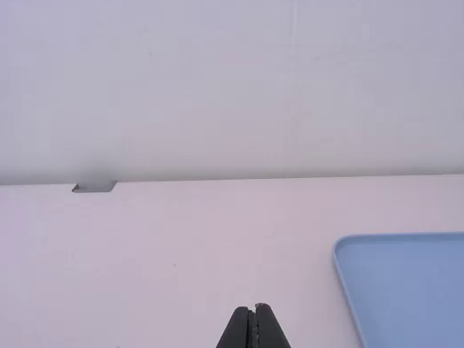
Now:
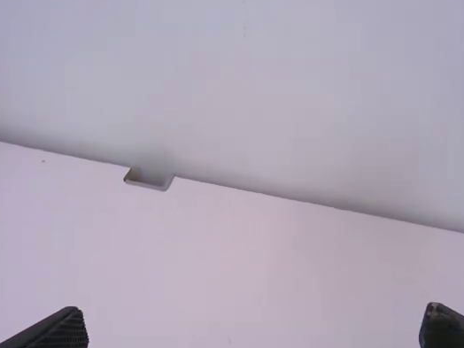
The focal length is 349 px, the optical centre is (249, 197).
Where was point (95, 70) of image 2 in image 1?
[36, 100]
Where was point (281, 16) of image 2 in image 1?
[172, 32]
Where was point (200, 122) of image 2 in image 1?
[129, 128]
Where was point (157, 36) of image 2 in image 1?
[84, 63]
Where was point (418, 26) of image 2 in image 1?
[263, 23]
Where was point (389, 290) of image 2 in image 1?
[298, 213]
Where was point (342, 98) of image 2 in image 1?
[230, 85]
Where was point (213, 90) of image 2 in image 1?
[135, 98]
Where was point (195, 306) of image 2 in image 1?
[142, 248]
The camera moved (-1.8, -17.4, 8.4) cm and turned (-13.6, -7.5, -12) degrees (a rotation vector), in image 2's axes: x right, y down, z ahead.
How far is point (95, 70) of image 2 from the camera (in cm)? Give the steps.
Match in image 1: (36, 100)
Lens distortion: small
With the camera's turn undone = (36, 100) rotated by (13.6, 7.5, 12) degrees = (108, -28)
Disparity in y = -28 - 70 = -98 px
Pixels from centre = -28 - 197 = -225 px
Depth = (focal length * move down - pixels from centre * move ahead) / disparity = (349 * (-17.4) - (-225) * 8.4) / (-98) = (-6072.6 - (-1890)) / (-98) = -4182.6 / (-98) = 42.7 cm
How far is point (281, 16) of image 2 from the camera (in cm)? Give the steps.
Match in image 1: (172, 32)
Lens distortion: small
With the camera's turn undone = (172, 32) rotated by (13.6, 7.5, 12) degrees = (261, -91)
Disparity in y = -91 - 16 = -107 px
Pixels from centre = -91 - 197 = -288 px
Depth = (focal length * move down - pixels from centre * move ahead) / disparity = (349 * (-17.4) - (-288) * 8.4) / (-107) = (-6072.6 - (-2419.2)) / (-107) = -3653.4 / (-107) = 34.1 cm
